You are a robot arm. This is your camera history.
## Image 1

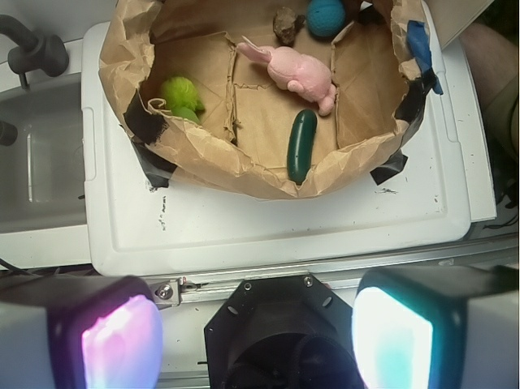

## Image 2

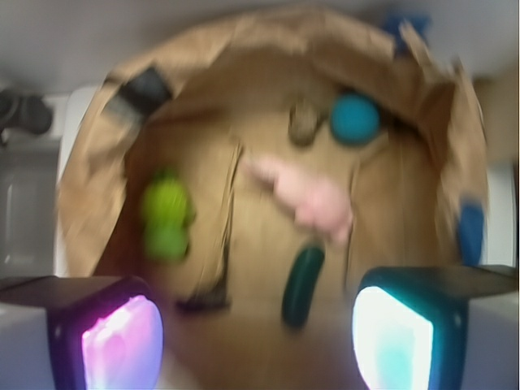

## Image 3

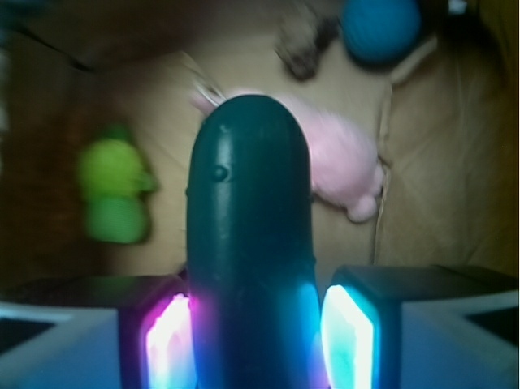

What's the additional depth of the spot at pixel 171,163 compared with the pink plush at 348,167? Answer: about 5.1cm
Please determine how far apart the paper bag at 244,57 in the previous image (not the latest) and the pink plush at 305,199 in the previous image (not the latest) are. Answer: about 11.3cm
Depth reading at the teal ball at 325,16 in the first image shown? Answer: about 26.3cm
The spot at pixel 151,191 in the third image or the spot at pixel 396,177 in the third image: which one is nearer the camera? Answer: the spot at pixel 396,177 in the third image
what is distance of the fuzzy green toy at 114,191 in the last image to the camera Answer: about 15.5cm
